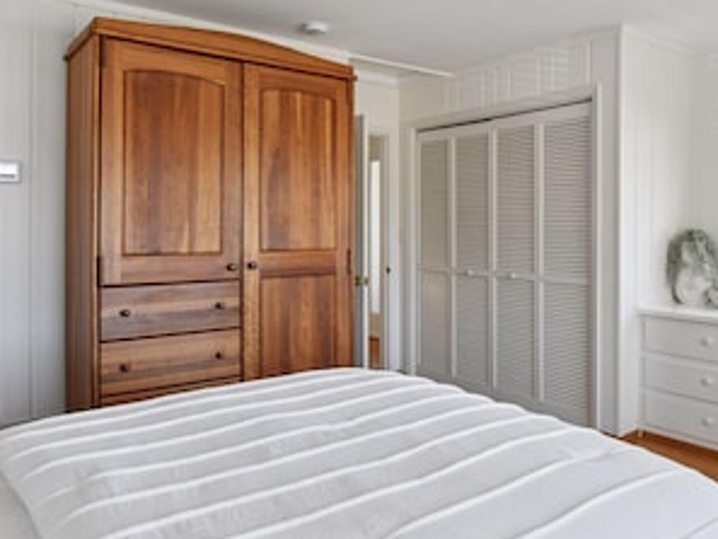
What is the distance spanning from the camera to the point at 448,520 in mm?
1240

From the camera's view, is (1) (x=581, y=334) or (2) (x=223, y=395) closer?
(2) (x=223, y=395)

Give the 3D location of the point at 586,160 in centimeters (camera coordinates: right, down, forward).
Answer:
(135, -64, 377)

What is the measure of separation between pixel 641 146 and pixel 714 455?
5.80 feet

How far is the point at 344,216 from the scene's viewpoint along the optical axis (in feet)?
11.9

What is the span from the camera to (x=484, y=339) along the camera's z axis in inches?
183

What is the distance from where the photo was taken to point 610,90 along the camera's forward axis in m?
3.58

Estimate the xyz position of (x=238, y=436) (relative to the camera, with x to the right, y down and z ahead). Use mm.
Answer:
(-281, 409, 1800)

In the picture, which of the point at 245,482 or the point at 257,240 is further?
the point at 257,240

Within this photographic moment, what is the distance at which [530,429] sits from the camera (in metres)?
1.74

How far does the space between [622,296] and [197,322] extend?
2233mm

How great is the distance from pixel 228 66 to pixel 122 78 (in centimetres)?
46

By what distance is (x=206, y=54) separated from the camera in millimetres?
3155

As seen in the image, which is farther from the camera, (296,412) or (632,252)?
(632,252)

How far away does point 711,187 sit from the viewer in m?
3.86

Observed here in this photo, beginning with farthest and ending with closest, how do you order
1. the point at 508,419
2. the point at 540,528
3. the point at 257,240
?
1. the point at 257,240
2. the point at 508,419
3. the point at 540,528

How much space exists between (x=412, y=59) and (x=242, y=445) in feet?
10.7

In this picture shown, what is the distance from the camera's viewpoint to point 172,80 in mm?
3100

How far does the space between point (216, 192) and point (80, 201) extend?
55 cm

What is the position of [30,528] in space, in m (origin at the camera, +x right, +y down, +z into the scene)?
(-0.61, 0.49, 1.47)

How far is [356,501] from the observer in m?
1.36

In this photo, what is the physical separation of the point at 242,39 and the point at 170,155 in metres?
0.65

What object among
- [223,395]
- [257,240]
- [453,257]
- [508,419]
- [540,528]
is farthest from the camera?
[453,257]
